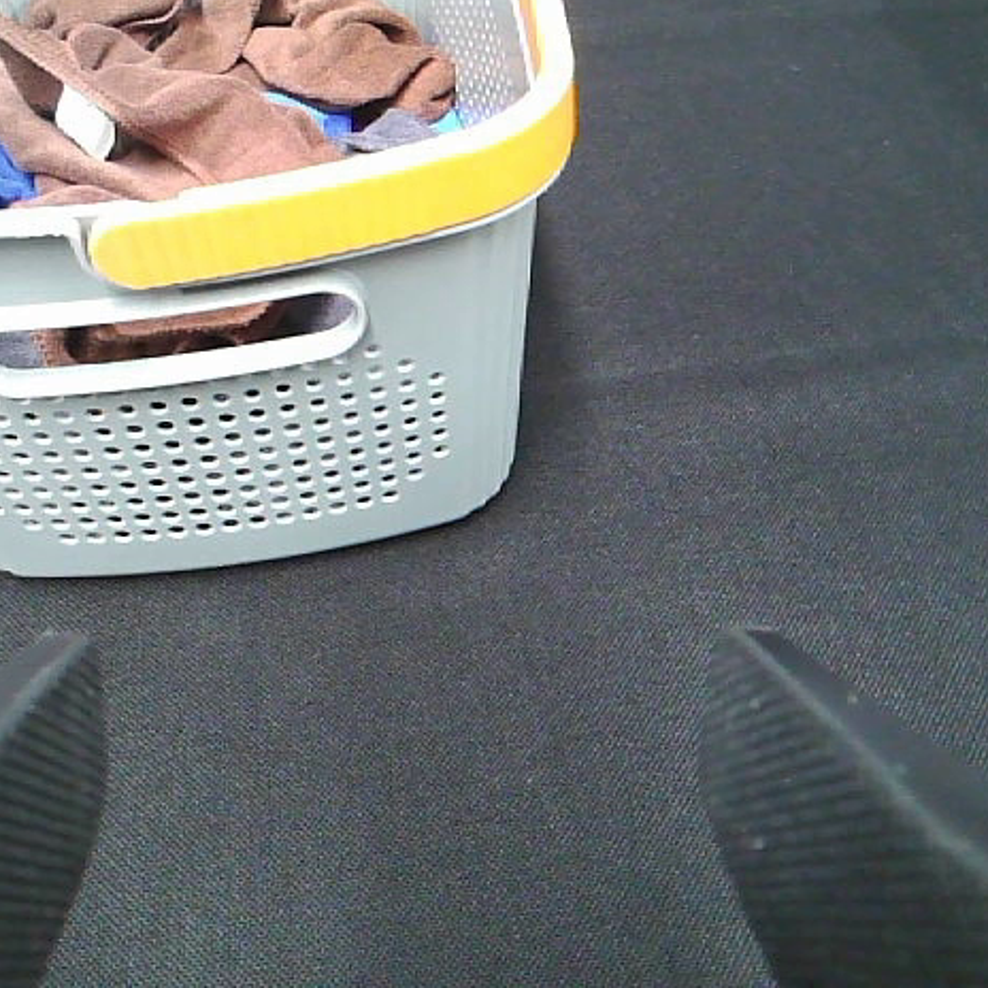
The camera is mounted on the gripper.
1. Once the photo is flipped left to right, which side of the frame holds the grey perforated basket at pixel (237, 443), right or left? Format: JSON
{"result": "right"}
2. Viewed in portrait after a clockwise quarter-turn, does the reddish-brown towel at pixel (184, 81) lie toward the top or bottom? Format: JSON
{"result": "top"}
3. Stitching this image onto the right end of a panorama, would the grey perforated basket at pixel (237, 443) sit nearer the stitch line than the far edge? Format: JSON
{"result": "yes"}
